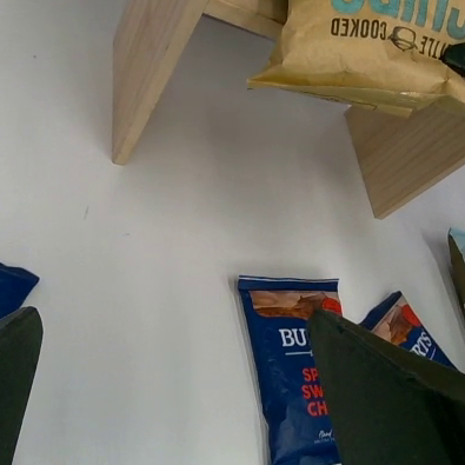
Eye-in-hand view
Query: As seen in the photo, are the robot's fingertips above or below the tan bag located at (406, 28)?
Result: below
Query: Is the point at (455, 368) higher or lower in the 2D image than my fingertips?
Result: lower
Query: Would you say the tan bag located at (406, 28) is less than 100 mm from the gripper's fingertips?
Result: no
